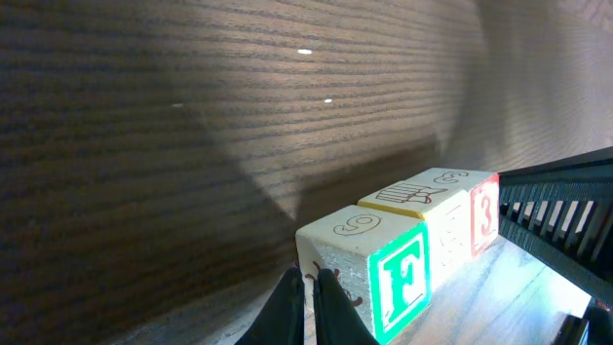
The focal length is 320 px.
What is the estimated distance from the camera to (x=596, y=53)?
41.5 centimetres

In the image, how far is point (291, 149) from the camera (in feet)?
0.33

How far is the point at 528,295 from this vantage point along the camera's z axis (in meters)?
0.29

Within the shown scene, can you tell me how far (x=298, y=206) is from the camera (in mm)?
105

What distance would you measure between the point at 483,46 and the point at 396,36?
9.1 cm

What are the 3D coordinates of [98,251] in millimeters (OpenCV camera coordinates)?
(-46, 17, 69)

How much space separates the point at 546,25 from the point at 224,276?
324 mm

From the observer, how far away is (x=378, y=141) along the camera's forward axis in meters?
0.13

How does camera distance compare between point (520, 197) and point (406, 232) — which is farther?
point (520, 197)

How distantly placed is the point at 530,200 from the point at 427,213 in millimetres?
72

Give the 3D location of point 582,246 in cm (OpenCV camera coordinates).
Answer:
(12.0, 3.2, 13.5)

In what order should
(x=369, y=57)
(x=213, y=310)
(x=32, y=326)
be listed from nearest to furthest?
(x=32, y=326)
(x=213, y=310)
(x=369, y=57)

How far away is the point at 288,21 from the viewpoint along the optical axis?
0.10m

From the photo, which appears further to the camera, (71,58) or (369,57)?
(369,57)

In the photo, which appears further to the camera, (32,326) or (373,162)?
(373,162)

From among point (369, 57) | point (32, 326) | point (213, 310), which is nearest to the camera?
point (32, 326)

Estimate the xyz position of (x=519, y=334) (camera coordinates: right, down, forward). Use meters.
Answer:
(0.197, 0.150, 0.287)

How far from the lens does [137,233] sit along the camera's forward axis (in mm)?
74

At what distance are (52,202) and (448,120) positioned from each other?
0.17 meters

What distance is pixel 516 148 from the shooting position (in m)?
0.24

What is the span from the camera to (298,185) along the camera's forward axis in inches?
4.10

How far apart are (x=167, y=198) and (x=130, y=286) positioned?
0.072 ft

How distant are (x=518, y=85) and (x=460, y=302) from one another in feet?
0.53
